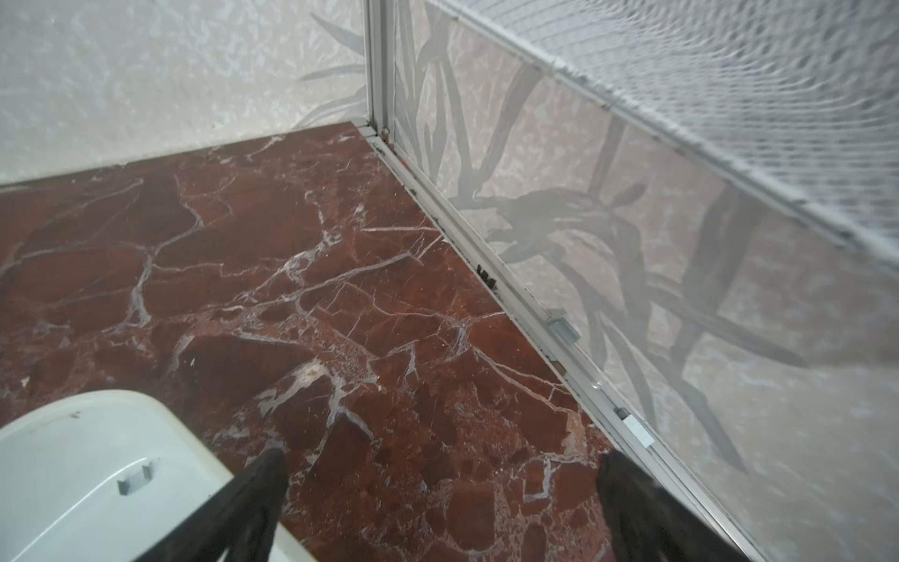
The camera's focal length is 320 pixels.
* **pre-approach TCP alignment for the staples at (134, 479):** 18.3 cm left and 9.8 cm down.
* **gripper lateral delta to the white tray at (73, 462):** 19.6 cm left.
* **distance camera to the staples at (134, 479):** 19.1 cm.
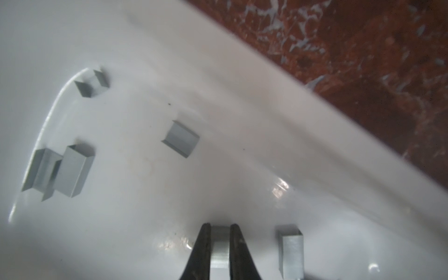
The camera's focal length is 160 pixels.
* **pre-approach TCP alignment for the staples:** 2.0 cm left and 4.8 cm up.
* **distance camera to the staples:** 9.0 cm.
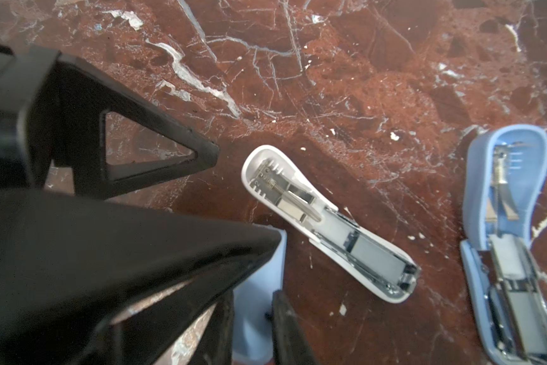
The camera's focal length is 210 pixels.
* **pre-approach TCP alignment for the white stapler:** 4.9 cm right and 0.9 cm up.
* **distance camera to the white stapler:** 12.3 cm.
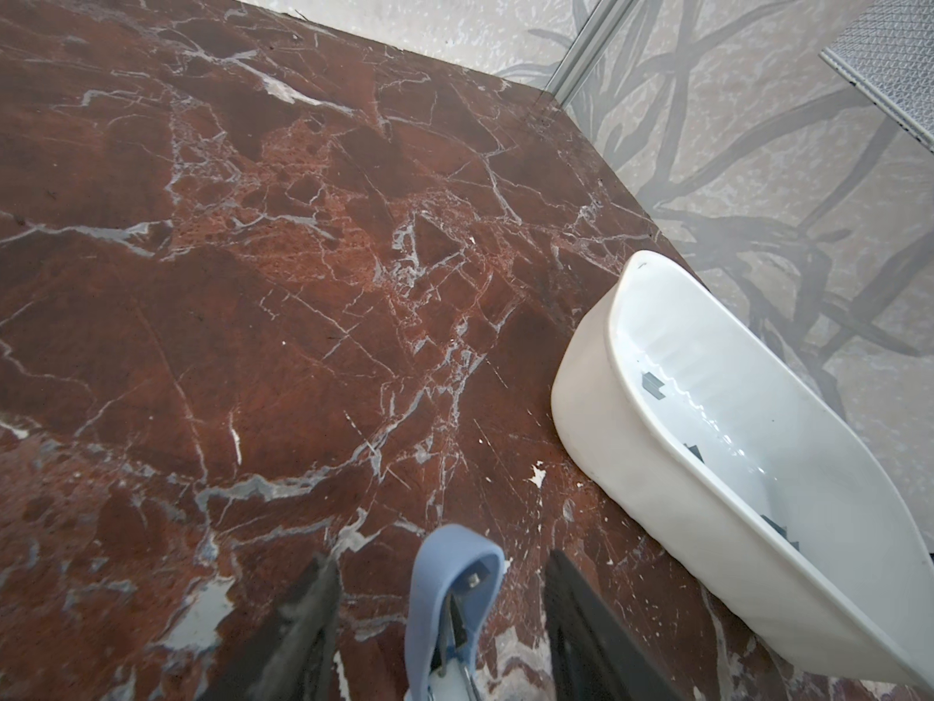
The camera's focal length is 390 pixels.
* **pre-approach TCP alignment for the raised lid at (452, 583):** 0.4 cm right and 1.4 cm down.
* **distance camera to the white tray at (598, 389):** 19.4 cm.
